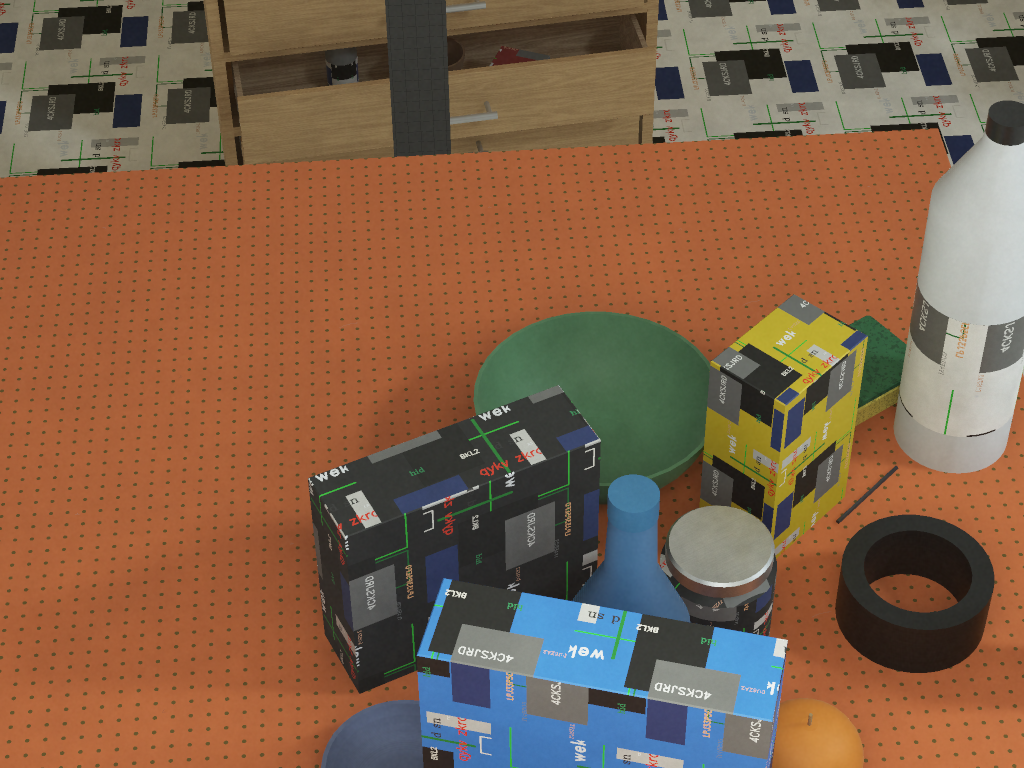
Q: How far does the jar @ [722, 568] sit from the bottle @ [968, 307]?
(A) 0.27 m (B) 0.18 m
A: A
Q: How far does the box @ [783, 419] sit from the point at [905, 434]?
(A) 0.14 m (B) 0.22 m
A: B
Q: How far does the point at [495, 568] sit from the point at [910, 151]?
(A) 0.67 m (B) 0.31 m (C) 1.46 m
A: A
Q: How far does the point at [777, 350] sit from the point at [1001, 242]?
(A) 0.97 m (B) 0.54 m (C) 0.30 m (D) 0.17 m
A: D
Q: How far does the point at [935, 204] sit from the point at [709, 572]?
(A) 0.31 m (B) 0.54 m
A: A
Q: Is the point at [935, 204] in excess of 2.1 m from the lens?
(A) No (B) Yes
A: A
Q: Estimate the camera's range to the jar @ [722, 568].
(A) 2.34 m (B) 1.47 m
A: B
